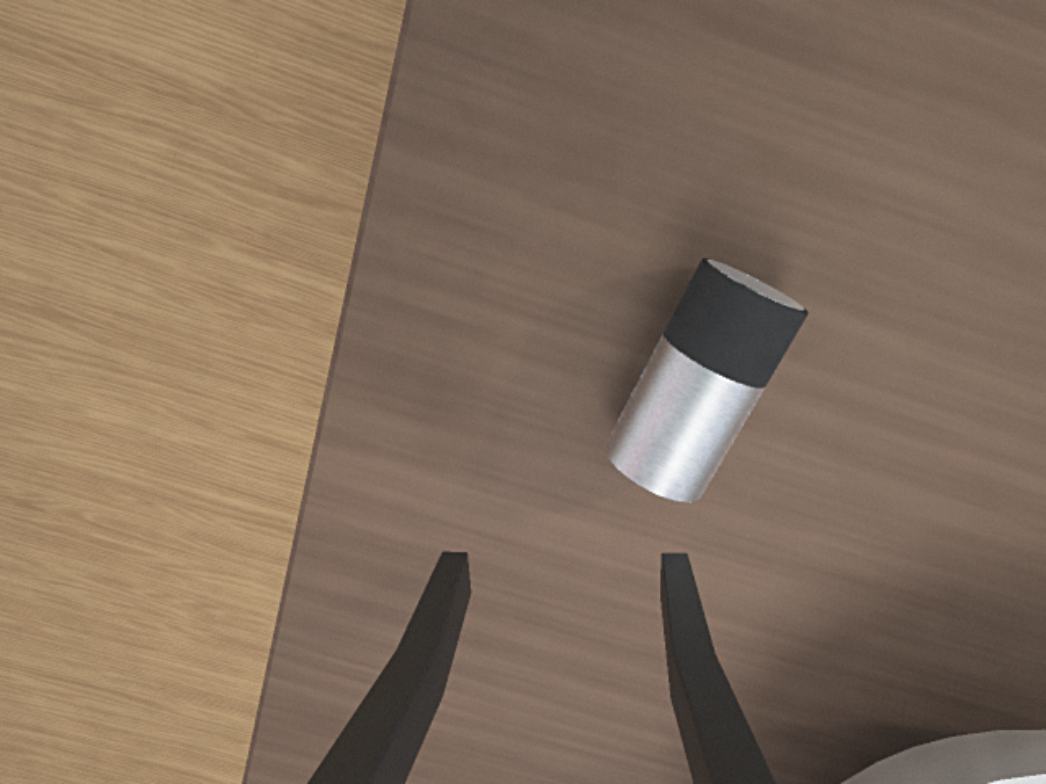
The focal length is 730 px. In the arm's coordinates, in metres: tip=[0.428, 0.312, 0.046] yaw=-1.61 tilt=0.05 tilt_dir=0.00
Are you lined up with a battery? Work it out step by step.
Battery: at (703, 381)
Going straight down, the gripper lands at: (572, 499)
Gap right in the image ≈ 0.029 m
Gap up in the image ≈ 0.042 m
Image right, in the arm's axes = (cos(yaw), sin(yaw)) = (cos(-1.61), sin(-1.61)) = (-0.039, -0.999)
Image up, in the arm's axes = (-sin(yaw), cos(yaw)) = (0.999, -0.039)
Move = gap right · image right + gap up · image up = 0.029 · (-0.039, -0.999) + 0.042 · (0.999, -0.039) = (0.041, -0.031) m
Goal = tip + move = (0.428, 0.312) + (0.041, -0.031) = (0.469, 0.281) m
Length of the move = √(0.041² + (-0.031)²) = 0.051 m
Lined up (within 0.02 m)? 0.051 ≥ 0.02, so no
